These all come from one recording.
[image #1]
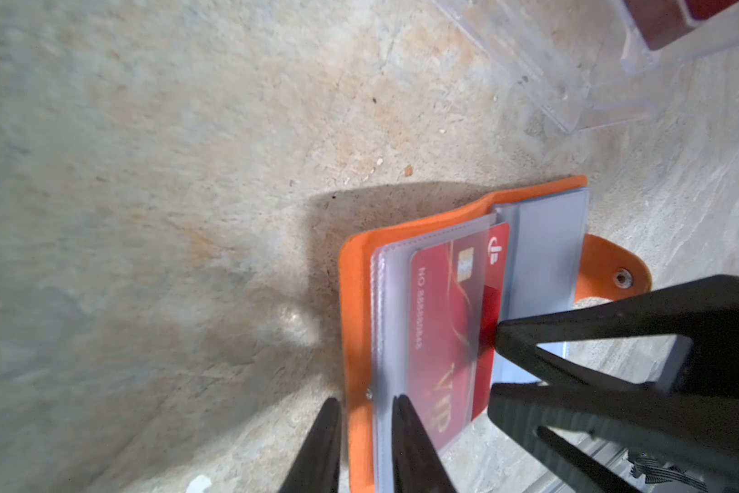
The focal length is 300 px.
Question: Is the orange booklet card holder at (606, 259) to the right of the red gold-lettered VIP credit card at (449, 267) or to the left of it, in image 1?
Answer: Right

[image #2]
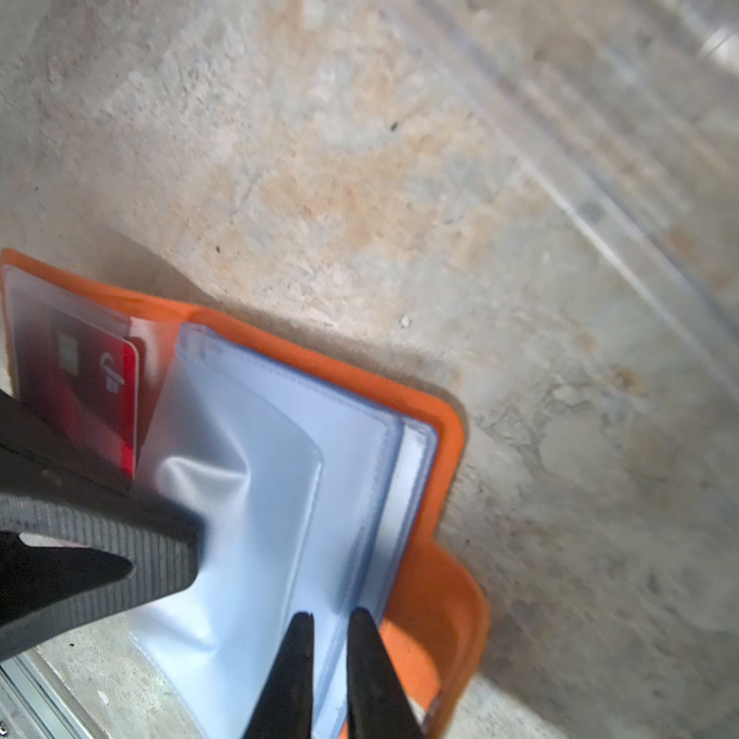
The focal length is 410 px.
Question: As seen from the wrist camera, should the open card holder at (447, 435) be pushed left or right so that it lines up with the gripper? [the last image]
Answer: Left

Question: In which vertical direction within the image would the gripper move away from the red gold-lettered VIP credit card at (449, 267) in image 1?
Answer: Down

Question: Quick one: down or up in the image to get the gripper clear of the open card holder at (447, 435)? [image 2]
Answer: Down

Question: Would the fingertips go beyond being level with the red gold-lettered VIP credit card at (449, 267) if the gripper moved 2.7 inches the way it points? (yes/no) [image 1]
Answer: Yes

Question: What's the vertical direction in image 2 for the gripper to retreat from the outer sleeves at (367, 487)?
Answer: Down

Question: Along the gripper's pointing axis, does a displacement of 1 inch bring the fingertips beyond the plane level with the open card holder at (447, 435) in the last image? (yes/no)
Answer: Yes

